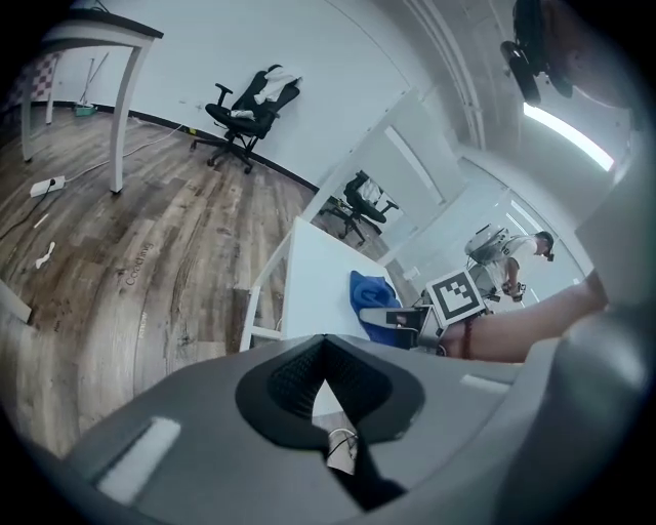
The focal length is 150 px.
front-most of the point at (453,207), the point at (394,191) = point at (394,191)
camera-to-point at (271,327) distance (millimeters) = 593
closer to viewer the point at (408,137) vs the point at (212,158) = point at (408,137)
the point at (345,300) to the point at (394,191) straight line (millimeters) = 311
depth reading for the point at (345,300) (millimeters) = 300
